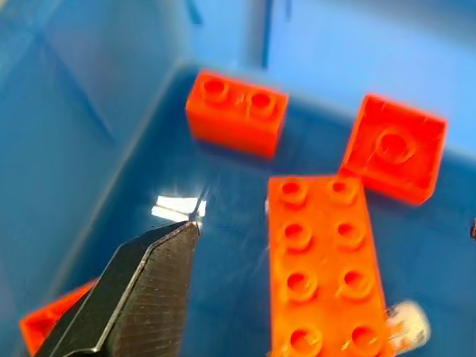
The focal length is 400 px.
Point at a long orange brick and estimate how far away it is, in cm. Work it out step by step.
Pixel: (326, 282)
Endpoints: (270, 284), (377, 272)
Apparent span = √((377 - 270)² + (284 - 272)²) = 108 px
Actual span ≈ 3.2 cm
Depth = focal length × actual span / apparent span = 400 × 3.2 / 108 = 11.9 cm
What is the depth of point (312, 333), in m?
0.111
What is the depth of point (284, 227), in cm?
12.5
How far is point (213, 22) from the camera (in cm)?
15.9
